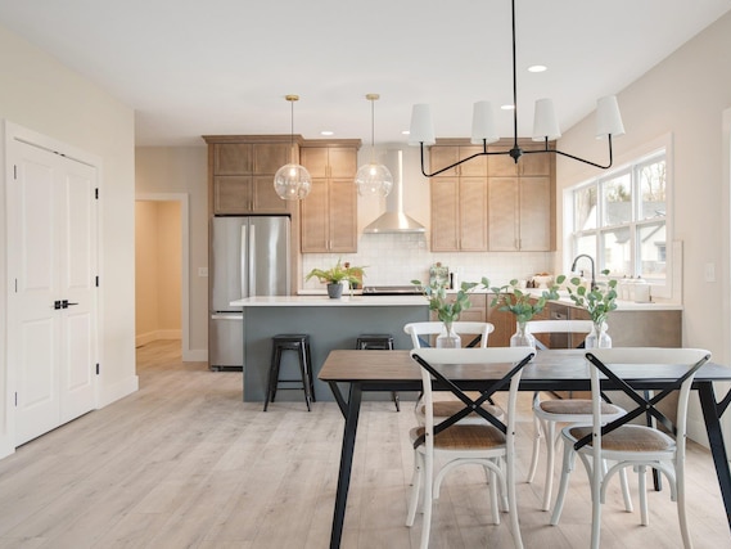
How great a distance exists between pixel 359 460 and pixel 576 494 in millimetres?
1251

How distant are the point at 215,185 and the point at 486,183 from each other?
327 cm

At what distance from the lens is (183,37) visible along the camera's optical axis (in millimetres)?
3732

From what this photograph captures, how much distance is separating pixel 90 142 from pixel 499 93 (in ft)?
11.7

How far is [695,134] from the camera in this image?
3.63 m

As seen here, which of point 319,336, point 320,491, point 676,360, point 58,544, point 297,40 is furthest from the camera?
point 319,336

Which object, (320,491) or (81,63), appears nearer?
(320,491)

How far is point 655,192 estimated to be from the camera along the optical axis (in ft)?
14.7

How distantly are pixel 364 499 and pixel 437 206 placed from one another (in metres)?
4.51

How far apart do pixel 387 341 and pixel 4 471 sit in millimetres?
2748

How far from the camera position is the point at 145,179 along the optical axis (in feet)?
22.9

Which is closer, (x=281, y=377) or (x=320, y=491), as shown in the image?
(x=320, y=491)

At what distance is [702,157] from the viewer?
3560 mm

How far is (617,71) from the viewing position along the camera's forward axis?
4.29 metres

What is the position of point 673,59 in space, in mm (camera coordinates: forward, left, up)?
(3892, -2231, 1553)

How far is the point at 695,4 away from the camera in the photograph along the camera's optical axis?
10.4ft

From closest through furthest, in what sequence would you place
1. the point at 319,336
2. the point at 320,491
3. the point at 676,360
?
the point at 676,360 → the point at 320,491 → the point at 319,336

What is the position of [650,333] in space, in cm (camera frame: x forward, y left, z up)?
(391, -207, -43)

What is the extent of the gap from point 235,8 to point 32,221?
2.07 metres

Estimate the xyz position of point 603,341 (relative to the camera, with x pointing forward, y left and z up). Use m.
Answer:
(2.55, -1.12, -0.32)

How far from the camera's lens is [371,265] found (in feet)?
22.9

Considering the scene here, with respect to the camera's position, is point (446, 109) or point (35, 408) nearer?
point (35, 408)

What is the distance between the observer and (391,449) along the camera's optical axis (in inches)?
139
